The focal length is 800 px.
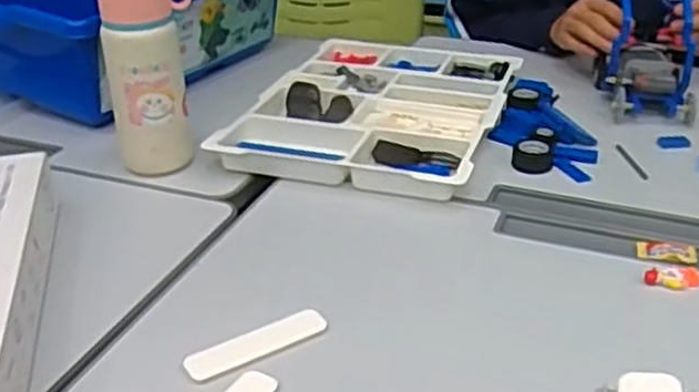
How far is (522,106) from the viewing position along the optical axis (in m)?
0.943

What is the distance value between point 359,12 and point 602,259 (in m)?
1.009

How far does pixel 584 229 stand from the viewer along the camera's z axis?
2.363 ft

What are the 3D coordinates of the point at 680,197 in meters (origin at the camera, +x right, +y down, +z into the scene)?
(0.323, 0.002, 0.774)

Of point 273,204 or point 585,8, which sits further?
point 585,8

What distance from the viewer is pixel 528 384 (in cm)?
56.3

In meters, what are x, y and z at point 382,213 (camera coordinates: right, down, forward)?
(0.031, 0.016, 0.740)

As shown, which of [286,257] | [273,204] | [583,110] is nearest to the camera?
[286,257]

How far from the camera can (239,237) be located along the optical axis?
28.11 inches

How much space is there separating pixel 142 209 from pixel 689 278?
475 millimetres

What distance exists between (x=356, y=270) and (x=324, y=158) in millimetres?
168

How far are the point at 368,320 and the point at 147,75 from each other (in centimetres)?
33.9

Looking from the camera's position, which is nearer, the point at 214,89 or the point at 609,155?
the point at 609,155

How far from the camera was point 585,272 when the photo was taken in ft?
2.171

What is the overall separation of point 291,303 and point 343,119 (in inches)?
12.45

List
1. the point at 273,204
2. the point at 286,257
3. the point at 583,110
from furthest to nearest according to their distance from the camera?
the point at 583,110 > the point at 273,204 > the point at 286,257

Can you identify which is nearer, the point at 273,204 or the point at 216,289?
the point at 216,289

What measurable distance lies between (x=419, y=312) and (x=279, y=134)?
0.315m

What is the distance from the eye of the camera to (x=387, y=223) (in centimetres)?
72.5

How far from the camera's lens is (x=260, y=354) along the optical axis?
576 mm

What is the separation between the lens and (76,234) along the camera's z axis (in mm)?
717

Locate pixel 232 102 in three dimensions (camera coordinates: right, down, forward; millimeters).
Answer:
(-151, -120, 1039)

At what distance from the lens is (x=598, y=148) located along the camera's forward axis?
85.6cm
